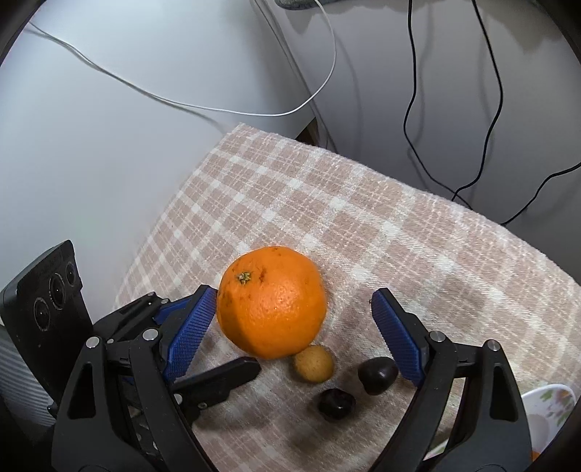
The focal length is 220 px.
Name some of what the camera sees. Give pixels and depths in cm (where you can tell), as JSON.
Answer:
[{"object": "small tan fruit", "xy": [314, 363], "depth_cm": 11.8}, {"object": "large orange", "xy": [272, 301], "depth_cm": 11.4}, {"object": "flowered plate", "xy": [548, 410]}]

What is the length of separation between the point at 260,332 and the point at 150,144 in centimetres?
26.4

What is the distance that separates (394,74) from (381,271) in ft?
0.88

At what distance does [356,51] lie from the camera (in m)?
0.23

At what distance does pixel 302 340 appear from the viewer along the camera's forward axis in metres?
0.12

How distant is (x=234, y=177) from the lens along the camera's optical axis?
246 mm

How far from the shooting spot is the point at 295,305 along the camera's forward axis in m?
0.11

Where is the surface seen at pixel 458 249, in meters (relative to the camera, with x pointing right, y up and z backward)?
(0.118, -0.015, -0.126)

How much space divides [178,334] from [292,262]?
0.08 m

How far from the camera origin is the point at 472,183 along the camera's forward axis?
0.902 feet

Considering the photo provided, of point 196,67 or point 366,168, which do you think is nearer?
point 366,168

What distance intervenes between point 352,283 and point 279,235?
0.07m

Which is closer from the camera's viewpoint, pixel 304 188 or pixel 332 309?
pixel 332 309

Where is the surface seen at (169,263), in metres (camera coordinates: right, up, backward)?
(-0.144, -0.040, -0.233)

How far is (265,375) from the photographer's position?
14.2cm

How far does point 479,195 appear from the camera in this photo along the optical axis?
0.29 metres

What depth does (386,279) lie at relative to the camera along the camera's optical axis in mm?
140

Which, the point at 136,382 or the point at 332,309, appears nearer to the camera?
the point at 136,382
